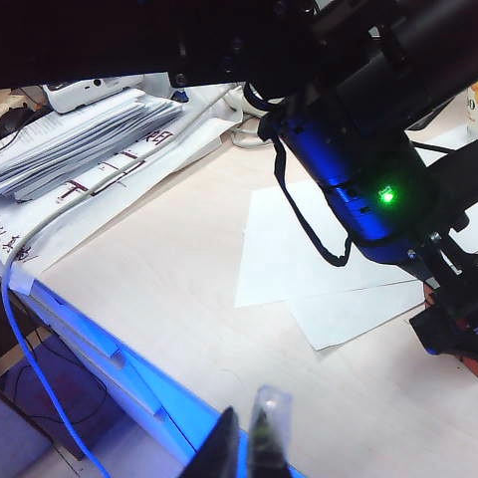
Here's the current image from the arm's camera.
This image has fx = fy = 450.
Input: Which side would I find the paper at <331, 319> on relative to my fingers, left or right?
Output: Right.
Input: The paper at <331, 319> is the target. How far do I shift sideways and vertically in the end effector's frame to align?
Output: Right 0.044 metres, then down 0.192 metres.
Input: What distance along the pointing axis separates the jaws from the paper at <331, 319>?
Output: Roughly 0.245 metres.
